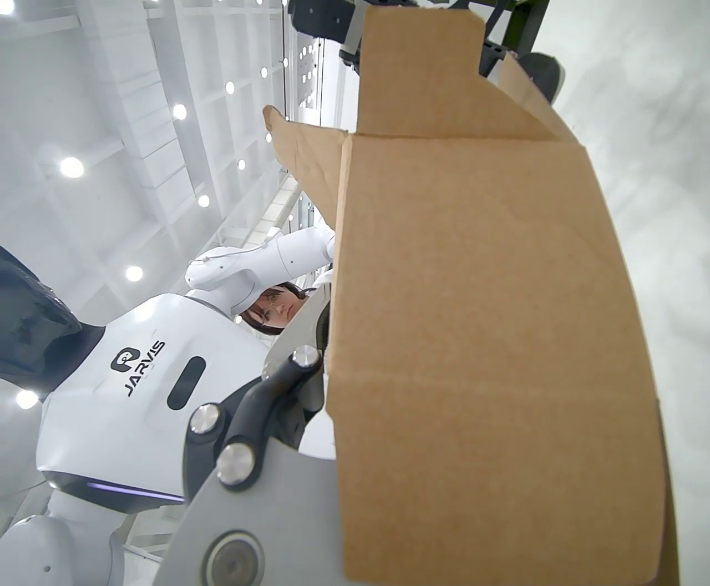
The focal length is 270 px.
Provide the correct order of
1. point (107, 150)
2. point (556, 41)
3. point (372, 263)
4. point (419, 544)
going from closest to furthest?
point (419, 544) < point (372, 263) < point (556, 41) < point (107, 150)

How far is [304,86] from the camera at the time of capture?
5454 mm

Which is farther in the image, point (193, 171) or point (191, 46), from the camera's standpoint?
point (193, 171)

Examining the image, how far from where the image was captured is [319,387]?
0.266 feet

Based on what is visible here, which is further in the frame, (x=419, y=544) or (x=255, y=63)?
(x=255, y=63)

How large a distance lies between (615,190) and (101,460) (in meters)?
0.617

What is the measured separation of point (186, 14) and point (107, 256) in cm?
340.2

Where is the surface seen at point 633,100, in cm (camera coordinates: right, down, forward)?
(26.8, -17.6, 22.7)

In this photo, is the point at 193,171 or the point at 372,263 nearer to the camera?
the point at 372,263

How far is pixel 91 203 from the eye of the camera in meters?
3.085

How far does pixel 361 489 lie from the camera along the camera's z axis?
0.047 m

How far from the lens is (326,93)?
5.296 metres

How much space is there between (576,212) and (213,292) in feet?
1.784

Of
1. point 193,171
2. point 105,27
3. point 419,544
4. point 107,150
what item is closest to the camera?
point 419,544

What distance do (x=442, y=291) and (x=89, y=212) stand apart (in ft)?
15.120

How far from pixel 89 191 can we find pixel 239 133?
2.685 metres

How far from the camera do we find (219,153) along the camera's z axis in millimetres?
4470

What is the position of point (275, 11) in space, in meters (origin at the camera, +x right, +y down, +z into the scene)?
(-1.502, -5.089, 4.588)

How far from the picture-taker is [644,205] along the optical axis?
8.47 inches

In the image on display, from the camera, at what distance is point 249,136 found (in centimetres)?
504.4

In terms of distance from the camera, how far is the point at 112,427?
0.275 metres

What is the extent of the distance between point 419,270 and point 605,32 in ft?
1.403

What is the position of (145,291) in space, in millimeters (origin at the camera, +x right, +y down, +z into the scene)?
(-3243, 147, 3915)
